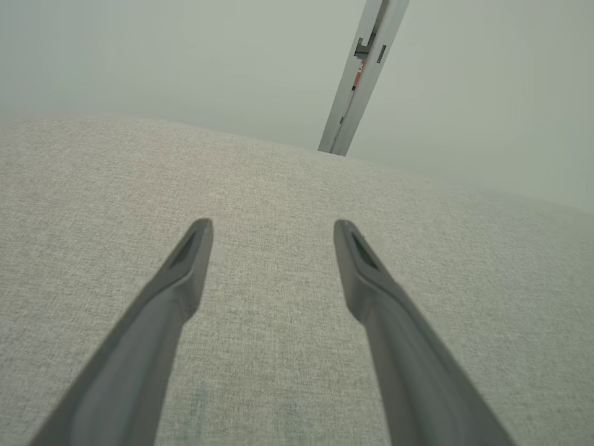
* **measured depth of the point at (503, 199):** 19 inches
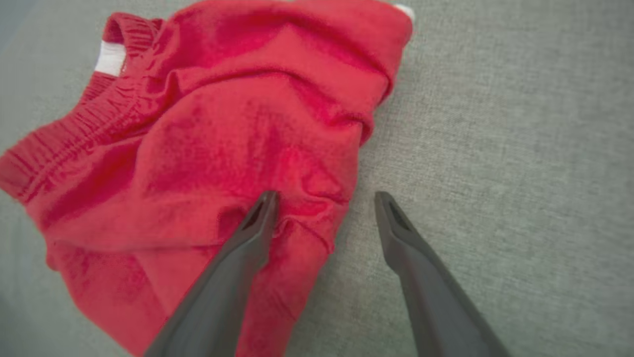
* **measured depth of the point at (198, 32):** 4 inches
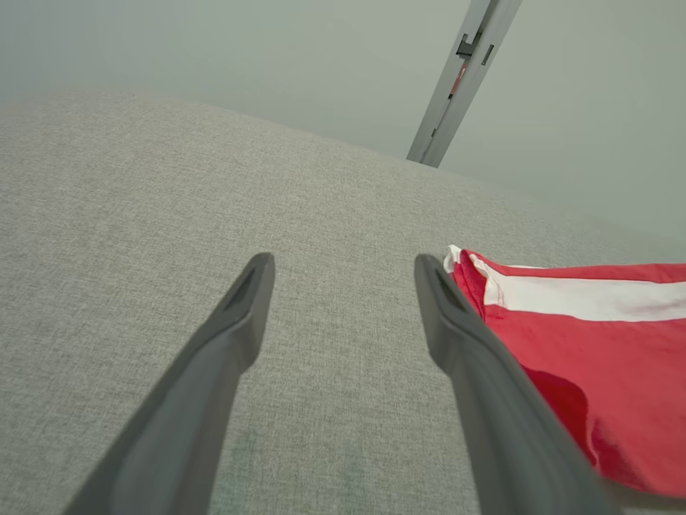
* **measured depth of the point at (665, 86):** 25 inches
